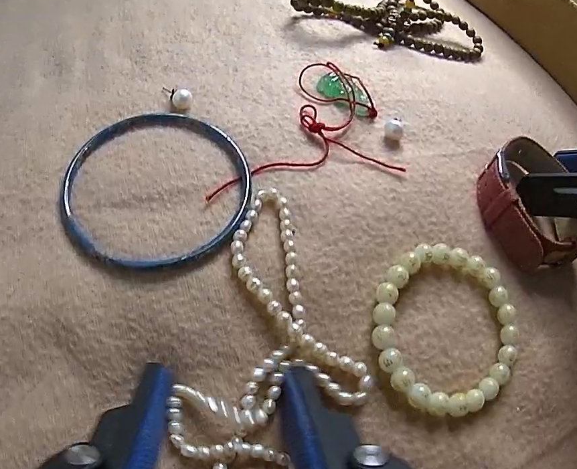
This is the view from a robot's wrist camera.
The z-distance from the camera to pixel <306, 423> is 88 millimetres.
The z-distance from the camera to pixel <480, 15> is 274 millimetres.
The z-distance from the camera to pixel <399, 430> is 115 millimetres.
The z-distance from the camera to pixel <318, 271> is 136 millimetres.
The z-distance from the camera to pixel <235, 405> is 111 millimetres.
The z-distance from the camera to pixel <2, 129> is 147 millimetres.
